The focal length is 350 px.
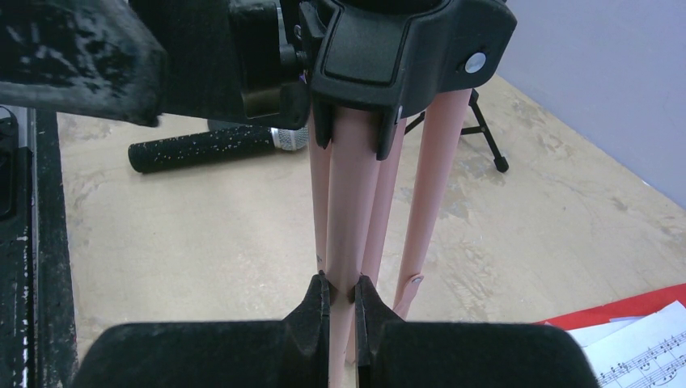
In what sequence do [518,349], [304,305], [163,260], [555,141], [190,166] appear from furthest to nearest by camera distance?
[555,141] → [190,166] → [163,260] → [304,305] → [518,349]

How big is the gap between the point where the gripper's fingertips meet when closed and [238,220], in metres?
0.313

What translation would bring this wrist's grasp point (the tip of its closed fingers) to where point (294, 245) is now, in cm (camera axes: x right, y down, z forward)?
(-6.2, 1.9, 26.3)

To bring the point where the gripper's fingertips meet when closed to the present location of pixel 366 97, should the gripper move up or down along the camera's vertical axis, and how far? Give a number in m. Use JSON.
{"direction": "up", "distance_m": 0.057}

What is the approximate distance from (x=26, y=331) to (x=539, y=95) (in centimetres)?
74.9

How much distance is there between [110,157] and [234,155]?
18.1 cm

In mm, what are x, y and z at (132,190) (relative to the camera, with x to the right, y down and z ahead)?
(-283, -11, 454)

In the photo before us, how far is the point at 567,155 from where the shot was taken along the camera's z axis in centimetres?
51.5

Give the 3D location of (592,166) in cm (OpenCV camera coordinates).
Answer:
(35.1, -4.6, 50.2)

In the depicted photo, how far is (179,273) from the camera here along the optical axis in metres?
0.384

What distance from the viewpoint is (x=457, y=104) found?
11.3cm

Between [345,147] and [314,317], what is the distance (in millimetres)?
45

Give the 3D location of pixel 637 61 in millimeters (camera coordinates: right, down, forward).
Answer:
(375, -179, 451)

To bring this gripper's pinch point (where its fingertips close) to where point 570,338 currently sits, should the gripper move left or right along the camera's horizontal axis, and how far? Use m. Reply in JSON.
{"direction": "right", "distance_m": 0.024}

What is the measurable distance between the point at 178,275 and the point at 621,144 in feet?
2.015

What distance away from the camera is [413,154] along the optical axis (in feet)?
1.666

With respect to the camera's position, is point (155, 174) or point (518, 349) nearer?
point (518, 349)

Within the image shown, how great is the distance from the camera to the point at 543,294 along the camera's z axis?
379mm

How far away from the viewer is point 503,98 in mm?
597

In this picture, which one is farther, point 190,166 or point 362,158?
point 190,166

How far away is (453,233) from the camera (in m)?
0.426

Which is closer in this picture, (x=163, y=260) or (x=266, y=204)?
(x=163, y=260)

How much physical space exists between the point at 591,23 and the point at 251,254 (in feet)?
1.804

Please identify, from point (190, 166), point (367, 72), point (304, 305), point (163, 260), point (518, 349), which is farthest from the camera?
point (190, 166)

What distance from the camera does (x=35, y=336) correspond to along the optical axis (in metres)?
0.346

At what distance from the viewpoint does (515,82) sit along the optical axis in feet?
2.025

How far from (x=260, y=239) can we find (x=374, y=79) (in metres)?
0.364
